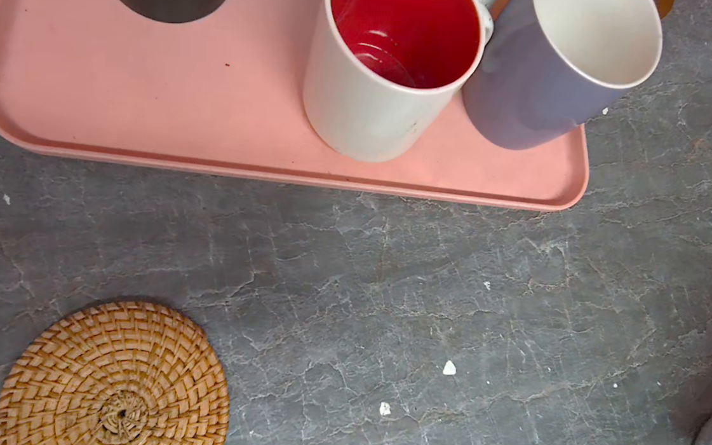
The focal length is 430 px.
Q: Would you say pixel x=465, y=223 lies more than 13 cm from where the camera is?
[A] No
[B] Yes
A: B
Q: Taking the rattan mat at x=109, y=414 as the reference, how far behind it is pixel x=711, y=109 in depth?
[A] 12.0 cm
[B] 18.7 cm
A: B
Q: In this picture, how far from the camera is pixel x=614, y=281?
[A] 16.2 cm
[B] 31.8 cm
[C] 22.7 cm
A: B
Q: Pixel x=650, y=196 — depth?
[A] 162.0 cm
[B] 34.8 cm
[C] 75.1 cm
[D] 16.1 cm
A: B
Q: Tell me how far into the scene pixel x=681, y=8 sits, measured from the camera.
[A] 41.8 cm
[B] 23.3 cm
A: A
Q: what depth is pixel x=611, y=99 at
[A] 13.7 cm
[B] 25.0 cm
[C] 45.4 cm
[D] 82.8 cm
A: B
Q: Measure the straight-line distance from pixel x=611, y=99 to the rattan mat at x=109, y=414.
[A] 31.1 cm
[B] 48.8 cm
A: A
